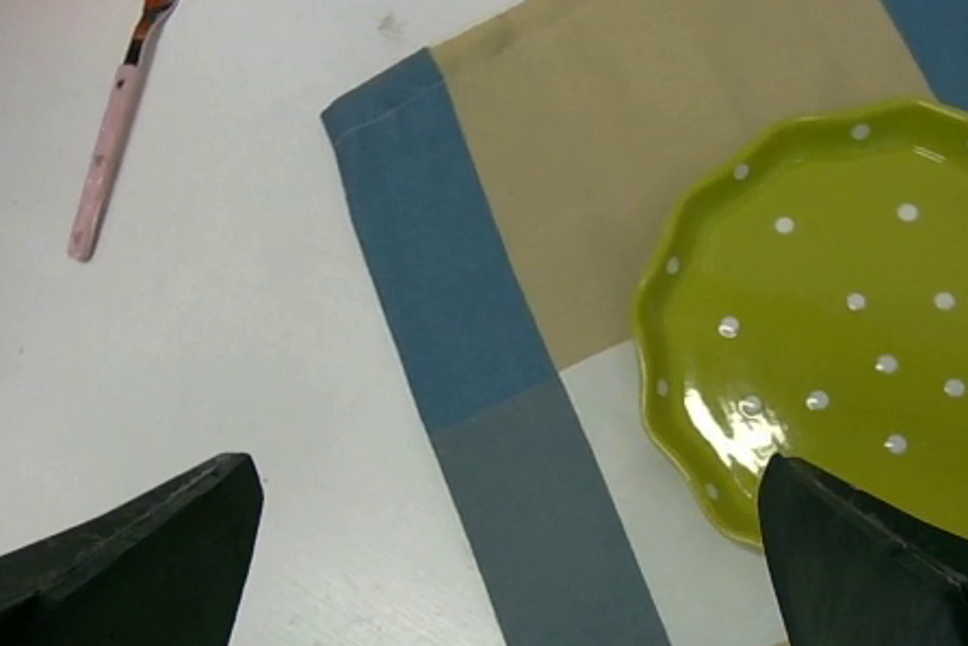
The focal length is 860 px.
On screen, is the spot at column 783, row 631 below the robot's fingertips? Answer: Yes.
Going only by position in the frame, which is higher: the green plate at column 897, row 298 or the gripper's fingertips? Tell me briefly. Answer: The green plate at column 897, row 298 is higher in the frame.
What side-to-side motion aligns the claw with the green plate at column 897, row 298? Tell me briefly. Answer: Just about 158 mm right.
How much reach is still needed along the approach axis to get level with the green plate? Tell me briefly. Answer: 160 mm forward.
